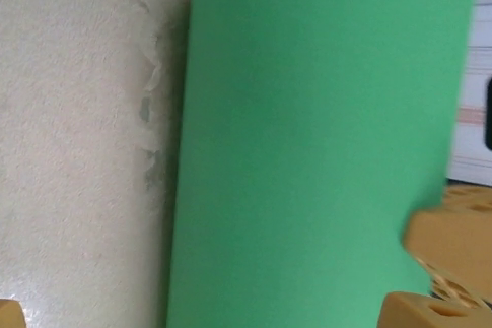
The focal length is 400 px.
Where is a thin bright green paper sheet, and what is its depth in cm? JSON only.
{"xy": [326, 66], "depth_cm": 13.8}
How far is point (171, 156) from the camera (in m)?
0.200
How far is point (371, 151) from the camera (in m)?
0.145
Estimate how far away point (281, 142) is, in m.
0.147
